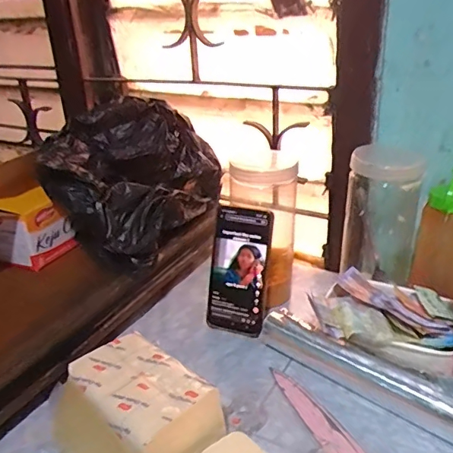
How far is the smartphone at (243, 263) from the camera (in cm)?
61.8
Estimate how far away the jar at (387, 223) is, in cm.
65.5
